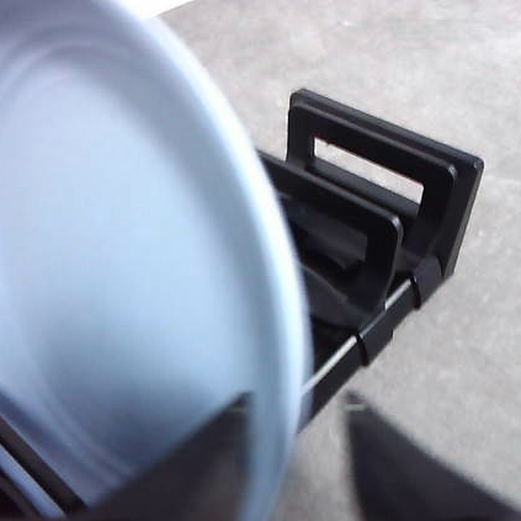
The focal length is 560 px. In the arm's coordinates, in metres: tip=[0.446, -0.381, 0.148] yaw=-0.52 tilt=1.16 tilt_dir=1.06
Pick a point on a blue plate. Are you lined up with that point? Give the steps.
Blue plate: pixel (91, 259)
Spot straight below the gripper: (298, 430)
Gap right in the image ≈ -0.069 m
Gap up in the image ≈ 0.066 m
Image right, in the arm's axes = (cos(yaw), sin(yaw)) = (cos(-0.52), sin(-0.52)) = (0.868, -0.497)
Image up, in the arm's axes = (-sin(yaw), cos(yaw)) = (0.497, 0.868)
Move = gap right × image right + gap up × image up = -0.069 × (0.868, -0.497) + 0.066 × (0.497, 0.868) = (-0.027, 0.092) m
Goal = tip + move = (0.446, -0.381) + (-0.027, 0.092) = (0.419, -0.289) m
Distance to move = √((-0.027)² + 0.092²) = 0.096 m
Lined up (within 0.02 m)? 0.096 ≥ 0.02, so no
